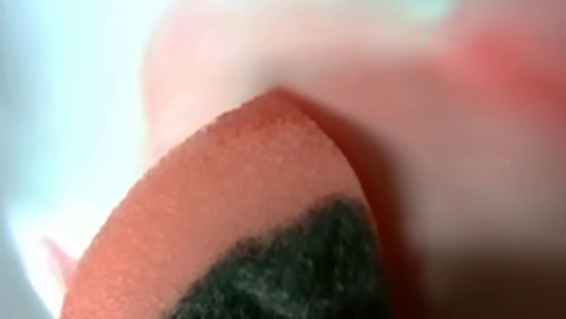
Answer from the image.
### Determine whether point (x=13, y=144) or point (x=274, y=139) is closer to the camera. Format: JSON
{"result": "point (x=274, y=139)"}

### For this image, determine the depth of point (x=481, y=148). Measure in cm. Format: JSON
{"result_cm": 7.6}

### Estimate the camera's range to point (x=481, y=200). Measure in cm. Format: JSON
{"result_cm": 7.8}

